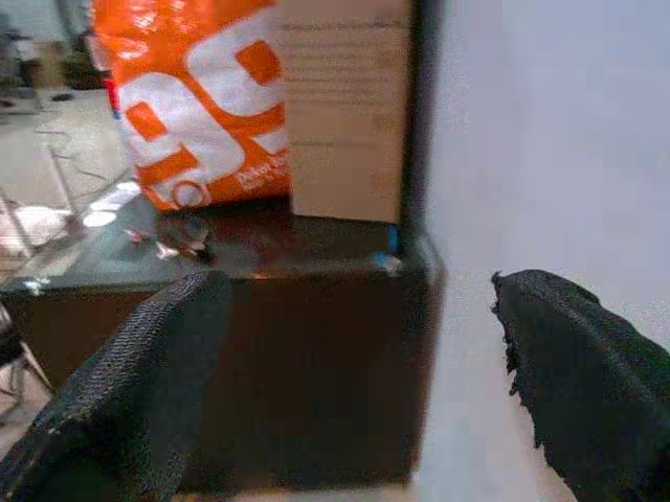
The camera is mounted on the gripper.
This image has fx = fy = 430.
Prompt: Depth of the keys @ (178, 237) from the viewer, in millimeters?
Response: Around 635 mm.

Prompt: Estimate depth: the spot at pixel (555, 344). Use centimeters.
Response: The spot at pixel (555, 344) sits about 8.1 cm away.

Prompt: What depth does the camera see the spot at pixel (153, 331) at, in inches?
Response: About 2.8 in.

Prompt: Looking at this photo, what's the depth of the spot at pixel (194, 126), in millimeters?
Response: It's about 640 mm away.

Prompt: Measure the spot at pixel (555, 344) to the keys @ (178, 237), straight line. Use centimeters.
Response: Around 62.0 cm, point to point.

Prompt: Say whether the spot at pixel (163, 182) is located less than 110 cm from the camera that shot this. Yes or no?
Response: yes

